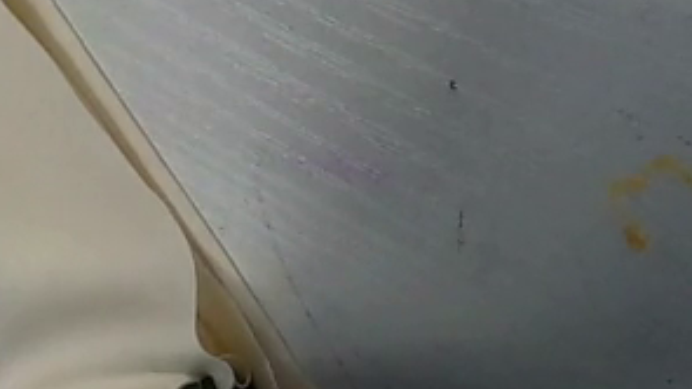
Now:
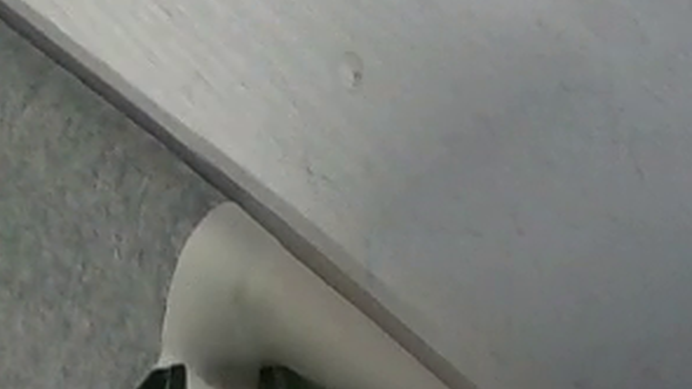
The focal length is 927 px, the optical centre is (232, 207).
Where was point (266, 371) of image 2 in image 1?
on the gripper
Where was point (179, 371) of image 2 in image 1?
on the gripper
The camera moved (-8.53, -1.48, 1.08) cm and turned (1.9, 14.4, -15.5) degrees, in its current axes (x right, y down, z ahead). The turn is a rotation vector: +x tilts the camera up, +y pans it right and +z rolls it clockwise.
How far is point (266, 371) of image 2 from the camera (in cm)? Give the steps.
In image 1: it moves with the camera, so can't triangulate
Depth by eye ≈ 13.9 cm
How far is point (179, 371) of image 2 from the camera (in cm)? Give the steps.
In image 1: it moves with the camera, so can't triangulate
Depth by eye ≈ 13.8 cm
